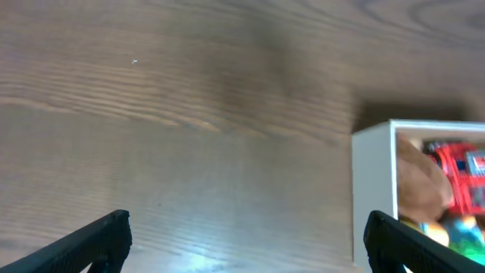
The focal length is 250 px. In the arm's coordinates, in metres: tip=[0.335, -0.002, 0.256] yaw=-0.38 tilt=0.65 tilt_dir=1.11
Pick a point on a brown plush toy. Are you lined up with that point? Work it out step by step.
Brown plush toy: at (425, 192)
Where the gripper would land if lowered vertically: (233, 194)
Offset right in the picture ≈ 0.219 m
Offset up in the picture ≈ 0.006 m
Picture right, in the arm's axes = (cos(yaw), sin(yaw)) = (cos(-0.38), sin(-0.38)) = (0.929, -0.371)
Picture up, in the arm's axes = (-sin(yaw), cos(yaw)) = (0.371, 0.929)
Move = offset right * picture right + offset up * picture up = 0.219 * (0.929, -0.371) + 0.006 * (0.371, 0.929) = (0.206, -0.076) m
New position = tip + move = (0.335, -0.002) + (0.206, -0.076) = (0.541, -0.078) m
Distance to move = sqrt(0.206^2 + (-0.076)^2) = 0.220 m
Lined up (within 0.02 m)? 0.220 >= 0.02, so no
